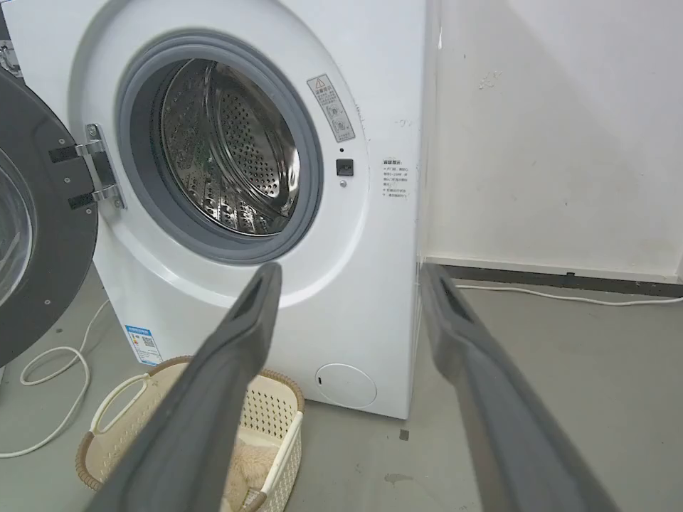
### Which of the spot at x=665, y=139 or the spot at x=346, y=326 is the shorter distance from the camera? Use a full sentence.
Weighing the spot at x=665, y=139 against the spot at x=346, y=326 for camera distance, the nearer is the spot at x=346, y=326.

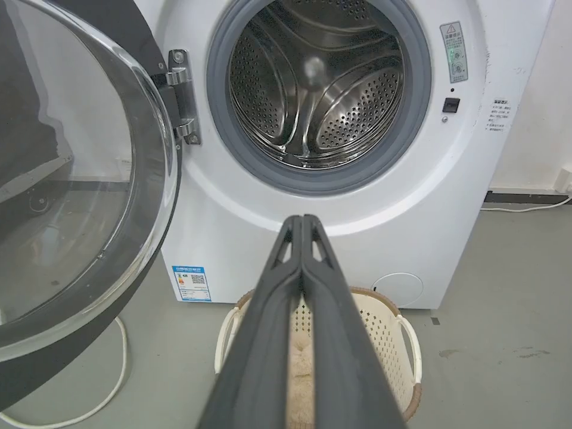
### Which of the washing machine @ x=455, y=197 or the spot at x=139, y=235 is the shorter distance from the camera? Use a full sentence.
Weighing the washing machine @ x=455, y=197 against the spot at x=139, y=235 for camera distance, the nearer is the spot at x=139, y=235.

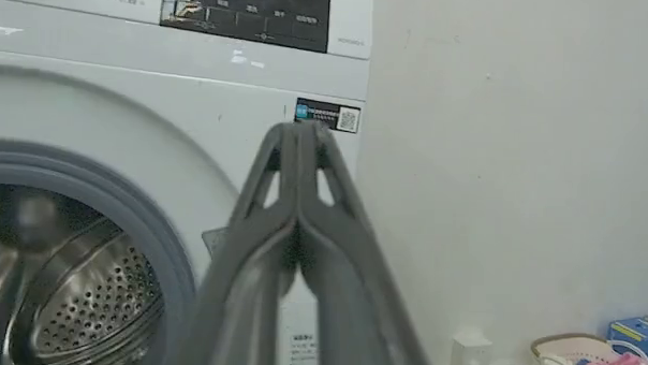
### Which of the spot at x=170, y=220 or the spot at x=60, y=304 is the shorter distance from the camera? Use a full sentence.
Weighing the spot at x=170, y=220 against the spot at x=60, y=304 for camera distance, the nearer is the spot at x=170, y=220.

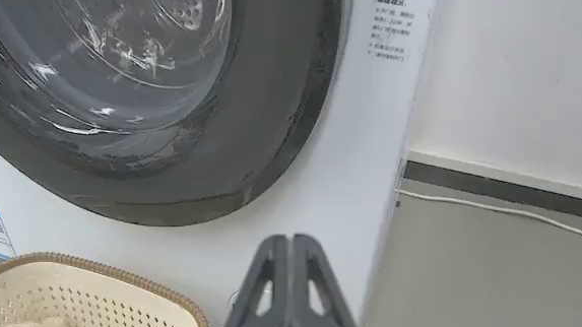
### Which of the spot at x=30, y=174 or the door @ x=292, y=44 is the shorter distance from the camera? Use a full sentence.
Weighing the spot at x=30, y=174 against the door @ x=292, y=44 for camera distance, the nearer is the door @ x=292, y=44.

